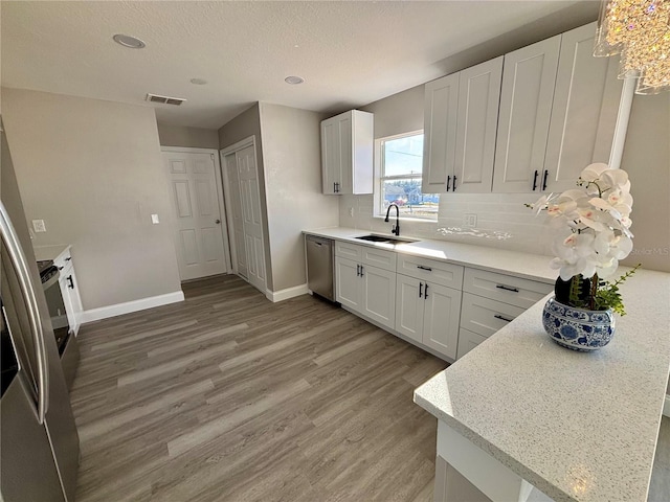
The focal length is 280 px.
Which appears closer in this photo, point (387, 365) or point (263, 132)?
point (387, 365)

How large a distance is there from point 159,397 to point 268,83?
287cm

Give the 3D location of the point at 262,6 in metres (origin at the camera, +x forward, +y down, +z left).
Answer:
(1.62, -1.42, 0.42)

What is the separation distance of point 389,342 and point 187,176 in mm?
4026

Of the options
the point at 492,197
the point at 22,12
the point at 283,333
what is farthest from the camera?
the point at 283,333

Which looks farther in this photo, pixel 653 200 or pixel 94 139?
pixel 94 139

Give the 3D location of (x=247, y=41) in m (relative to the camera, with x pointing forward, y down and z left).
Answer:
(1.96, -1.48, 0.62)

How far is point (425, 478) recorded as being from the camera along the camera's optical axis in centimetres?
145

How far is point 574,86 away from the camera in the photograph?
1688 millimetres

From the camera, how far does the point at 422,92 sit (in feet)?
9.40

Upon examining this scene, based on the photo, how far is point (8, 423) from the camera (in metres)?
0.88

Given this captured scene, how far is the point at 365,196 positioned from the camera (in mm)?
3691

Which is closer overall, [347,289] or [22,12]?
[22,12]

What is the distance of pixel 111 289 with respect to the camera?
11.0ft

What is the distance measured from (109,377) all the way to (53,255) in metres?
1.22

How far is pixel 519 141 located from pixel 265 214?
8.96ft

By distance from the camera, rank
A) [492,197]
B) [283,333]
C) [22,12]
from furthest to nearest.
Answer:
[283,333] → [492,197] → [22,12]

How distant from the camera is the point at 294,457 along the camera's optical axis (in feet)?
5.17

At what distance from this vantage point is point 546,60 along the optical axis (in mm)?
1764

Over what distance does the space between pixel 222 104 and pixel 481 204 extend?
3064 mm

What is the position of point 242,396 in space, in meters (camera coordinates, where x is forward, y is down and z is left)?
(2.05, 1.07, 0.68)

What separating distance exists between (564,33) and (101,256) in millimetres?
4606

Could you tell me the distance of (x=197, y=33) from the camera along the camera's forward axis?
186cm
